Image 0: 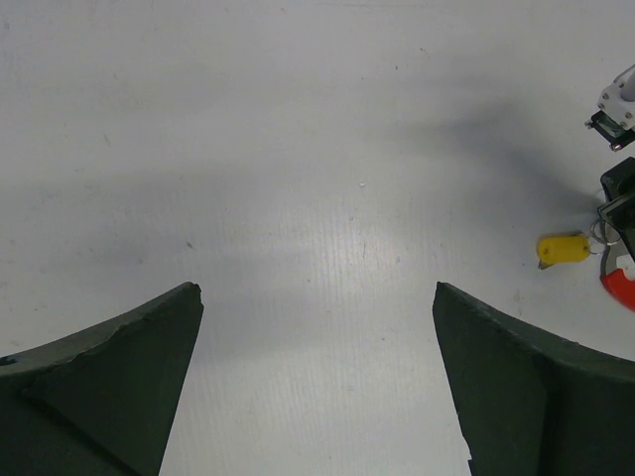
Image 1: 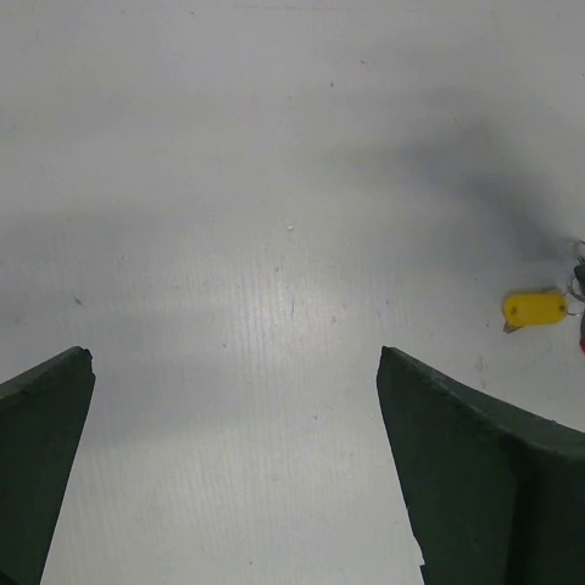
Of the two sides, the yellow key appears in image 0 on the right.
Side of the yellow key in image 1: right.
